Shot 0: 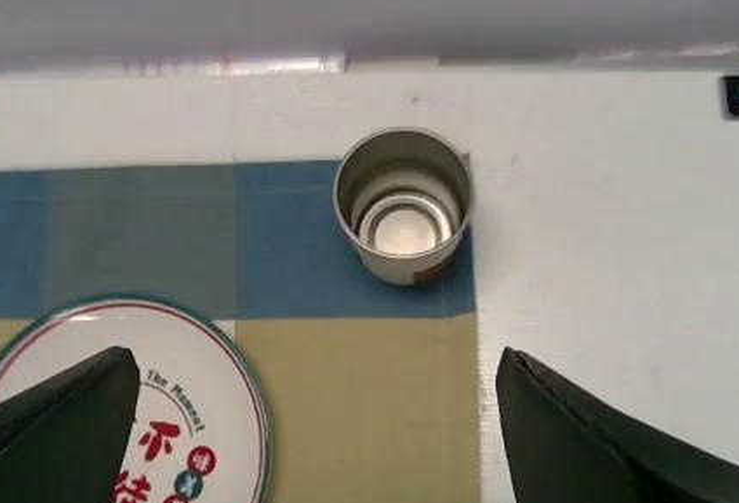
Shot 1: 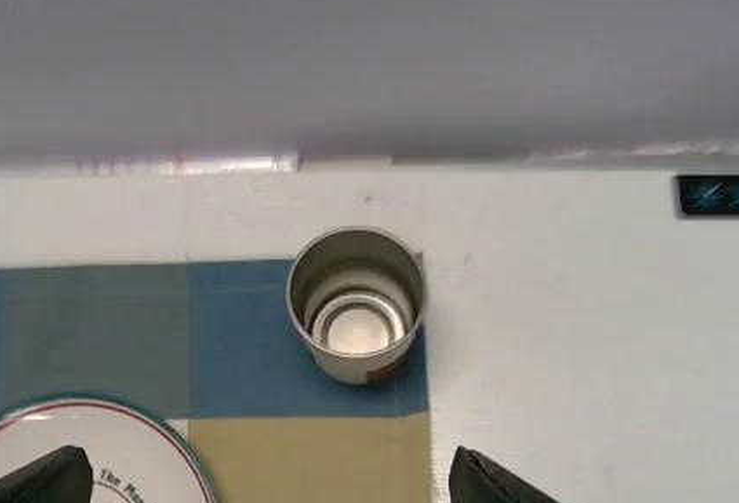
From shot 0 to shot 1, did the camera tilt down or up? up
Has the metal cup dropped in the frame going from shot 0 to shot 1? yes
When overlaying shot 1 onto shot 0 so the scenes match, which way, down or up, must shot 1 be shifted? up
